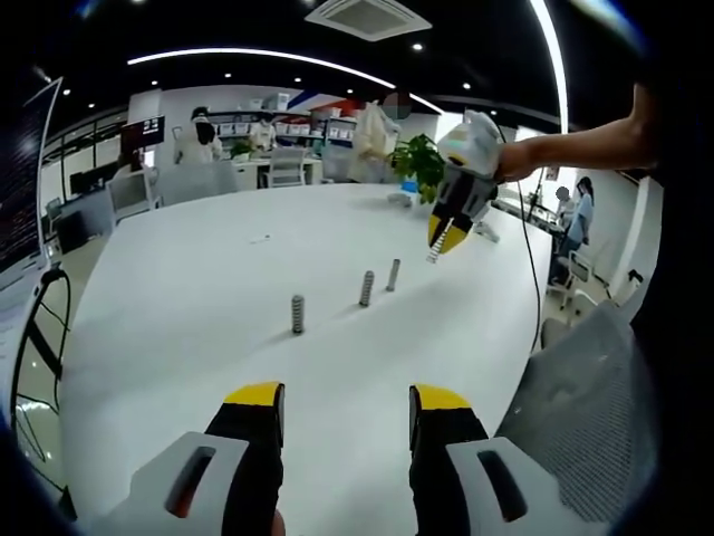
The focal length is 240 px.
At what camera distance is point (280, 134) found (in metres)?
4.470

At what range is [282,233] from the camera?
1.909 feet

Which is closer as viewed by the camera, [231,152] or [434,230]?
[434,230]

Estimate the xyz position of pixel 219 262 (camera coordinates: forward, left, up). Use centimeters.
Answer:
(42.9, 26.9, 3.1)

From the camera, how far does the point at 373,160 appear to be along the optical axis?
1.546 meters

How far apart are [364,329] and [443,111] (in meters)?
6.775

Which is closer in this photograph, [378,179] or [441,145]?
[441,145]

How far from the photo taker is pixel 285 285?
39.1cm

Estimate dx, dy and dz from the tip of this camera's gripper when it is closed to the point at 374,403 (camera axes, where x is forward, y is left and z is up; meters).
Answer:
(0.109, -0.021, -0.075)

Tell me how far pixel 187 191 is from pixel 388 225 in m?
0.972

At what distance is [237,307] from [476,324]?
1.277ft

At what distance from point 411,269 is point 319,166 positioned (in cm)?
290.6

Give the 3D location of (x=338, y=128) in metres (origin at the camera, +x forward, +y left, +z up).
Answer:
(4.770, 0.287, 3.520)

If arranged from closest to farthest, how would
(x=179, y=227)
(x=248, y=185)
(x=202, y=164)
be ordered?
1. (x=179, y=227)
2. (x=202, y=164)
3. (x=248, y=185)

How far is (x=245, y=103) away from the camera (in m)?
3.865

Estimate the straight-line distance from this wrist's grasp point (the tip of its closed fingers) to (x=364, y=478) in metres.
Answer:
0.123

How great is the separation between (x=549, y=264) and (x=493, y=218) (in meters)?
0.614

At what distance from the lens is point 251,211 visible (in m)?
0.732

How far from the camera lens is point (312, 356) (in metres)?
0.272

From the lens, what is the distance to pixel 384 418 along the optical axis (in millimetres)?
210

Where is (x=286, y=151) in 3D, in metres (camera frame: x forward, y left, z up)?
(2.682, 0.843, 1.655)

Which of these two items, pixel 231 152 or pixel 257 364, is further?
pixel 231 152

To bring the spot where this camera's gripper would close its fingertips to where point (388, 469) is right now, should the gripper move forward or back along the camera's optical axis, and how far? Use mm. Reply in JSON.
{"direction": "forward", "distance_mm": 45}

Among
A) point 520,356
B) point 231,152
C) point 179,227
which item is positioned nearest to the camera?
point 520,356

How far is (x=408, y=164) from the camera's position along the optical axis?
835mm

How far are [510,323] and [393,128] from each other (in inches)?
65.15

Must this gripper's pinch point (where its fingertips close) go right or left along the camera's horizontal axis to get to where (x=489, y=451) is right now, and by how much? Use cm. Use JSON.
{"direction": "right", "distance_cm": 3.9}
